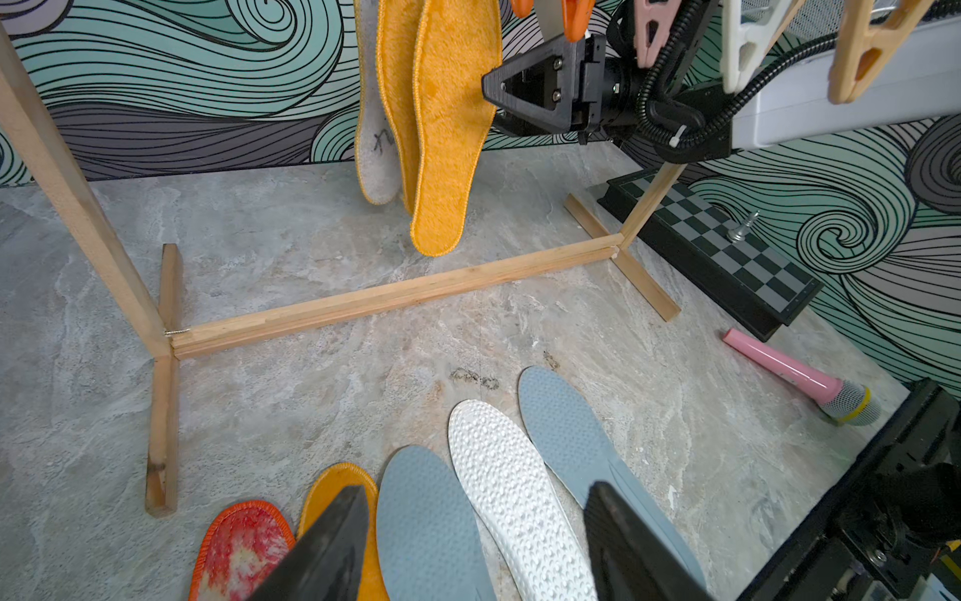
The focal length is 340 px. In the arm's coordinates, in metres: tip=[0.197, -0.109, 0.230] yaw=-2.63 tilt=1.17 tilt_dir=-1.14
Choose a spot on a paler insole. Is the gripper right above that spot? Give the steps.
Paler insole: at (428, 539)
Going straight down, the gripper lands at: (423, 565)
Gap right in the picture ≈ 0.003 m
Gap up in the picture ≈ 0.016 m
Picture right, in the arm's axes = (cos(yaw), sin(yaw)) = (cos(-2.63), sin(-2.63)) = (-0.872, -0.490)
Picture up, in the arm's axes = (-sin(yaw), cos(yaw)) = (0.490, -0.872)
Move = gap right * picture right + gap up * picture up = 0.003 * (-0.872, -0.490) + 0.016 * (0.490, -0.872) = (0.005, -0.015) m
Goal = tip + move = (0.197, -0.109) + (0.005, -0.015) = (0.202, -0.124) m
Distance to move = sqrt(0.005^2 + (-0.015)^2) = 0.016 m
Lined up (within 0.02 m)? 0.016 < 0.02, so yes
